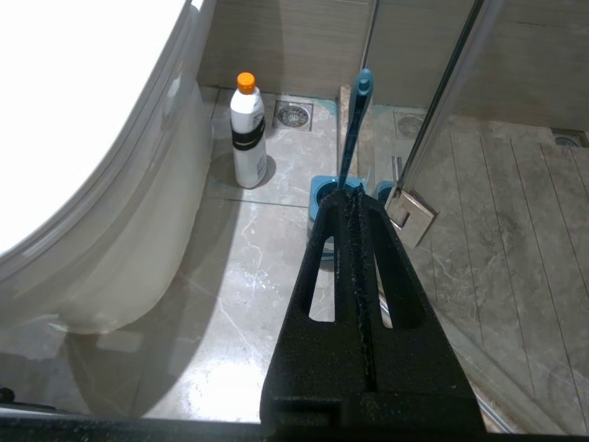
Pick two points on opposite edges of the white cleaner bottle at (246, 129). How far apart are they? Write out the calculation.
Actual span ≈ 7.3 cm
Edge pixels: (231, 131), (266, 128)
Span in the image = √((266 − 231)² + (131 − 128)²) = 35 px
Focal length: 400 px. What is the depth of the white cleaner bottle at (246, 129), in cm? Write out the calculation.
Depth = focal length × actual span / span in the image = 400 × 7.3 / 35 = 83.4 cm
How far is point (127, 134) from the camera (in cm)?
42.4
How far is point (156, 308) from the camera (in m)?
0.760
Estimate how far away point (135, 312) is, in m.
0.714
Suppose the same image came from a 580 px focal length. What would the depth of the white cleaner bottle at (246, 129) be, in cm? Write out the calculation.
Depth = focal length × actual span / span in the image = 580 × 7.3 / 35 = 121.0 cm
